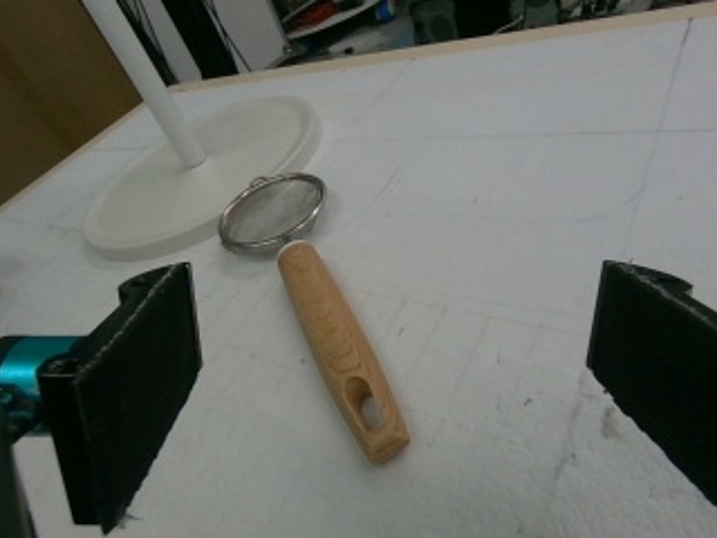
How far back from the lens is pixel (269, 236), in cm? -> I'd say 29.0 cm.
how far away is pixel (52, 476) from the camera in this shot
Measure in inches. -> About 8.4 in from the camera.
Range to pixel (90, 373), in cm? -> Pixel (90, 373) sits about 6.3 cm away.
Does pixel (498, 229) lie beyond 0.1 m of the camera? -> yes
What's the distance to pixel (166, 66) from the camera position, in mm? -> 1469 mm or so.
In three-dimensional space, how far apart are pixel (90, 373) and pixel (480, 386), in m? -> Straight line: 0.140 m.
